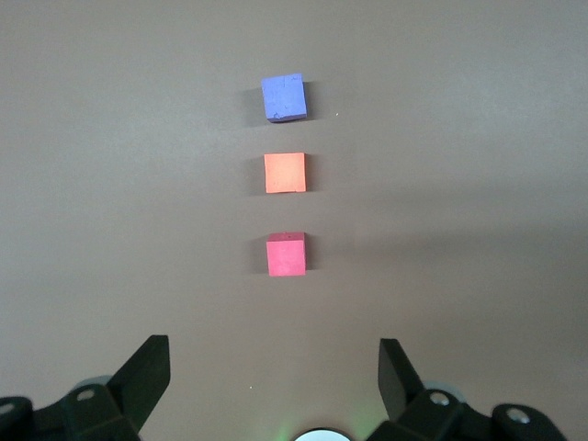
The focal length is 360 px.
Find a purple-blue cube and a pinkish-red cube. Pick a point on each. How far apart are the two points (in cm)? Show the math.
Purple-blue cube: at (285, 101), depth ≈ 53.3 cm
Pinkish-red cube: at (287, 259), depth ≈ 57.9 cm
Offset in the image plane ≈ 24.1 cm
Depth offset = 57.9 - 53.3 = 4.6 cm
Straight-line distance = √(offset in the image plane² + depth offset²) = √(24.1² + 4.6²) = 24.5 cm
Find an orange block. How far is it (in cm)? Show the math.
Pixel: (285, 167)
Opposite edges: (266, 173), (304, 171)
Span in pixels = √((304 - 266)² + (173 - 171)²) = 38 px
Actual span ≈ 6.0 cm
Depth = focal length · actual span / span in pixels = 360 · 6.0 / 38 = 56.8 cm
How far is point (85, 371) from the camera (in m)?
0.698
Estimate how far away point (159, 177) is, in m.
0.620
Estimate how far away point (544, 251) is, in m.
0.618
